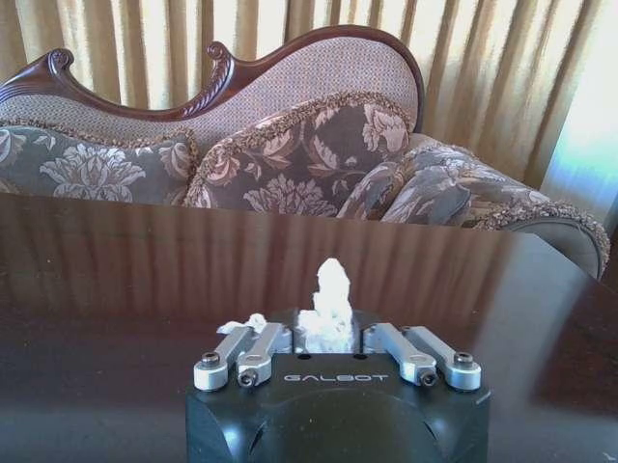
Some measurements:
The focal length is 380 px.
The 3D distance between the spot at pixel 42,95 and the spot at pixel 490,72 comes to 2.06 metres.
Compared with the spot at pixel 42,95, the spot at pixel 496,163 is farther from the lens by 0.82 metres.
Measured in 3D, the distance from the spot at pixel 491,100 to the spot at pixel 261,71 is 1.34 metres.
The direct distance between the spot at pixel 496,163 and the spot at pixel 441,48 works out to 0.73 metres.
